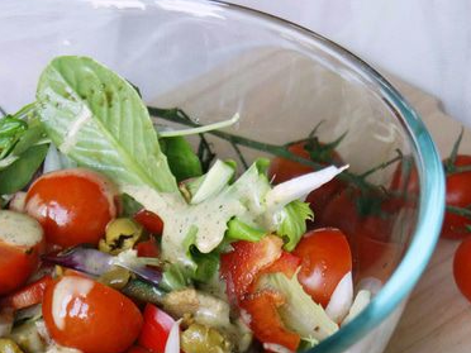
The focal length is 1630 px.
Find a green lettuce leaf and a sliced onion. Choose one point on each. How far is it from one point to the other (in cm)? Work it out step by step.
Green lettuce leaf: at (101, 124), depth ≈ 49.6 cm
Sliced onion: at (101, 263), depth ≈ 47.5 cm
Gap across the image ≈ 4.2 cm
Depth gap = 49.6 - 47.5 = 2.1 cm
Straight-line distance = sqrt(gap across the image^2 + depth gap^2) = sqrt(4.2^2 + 2.1^2) = 4.7 cm
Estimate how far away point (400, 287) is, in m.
0.40
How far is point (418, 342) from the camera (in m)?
0.51
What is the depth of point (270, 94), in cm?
52.2
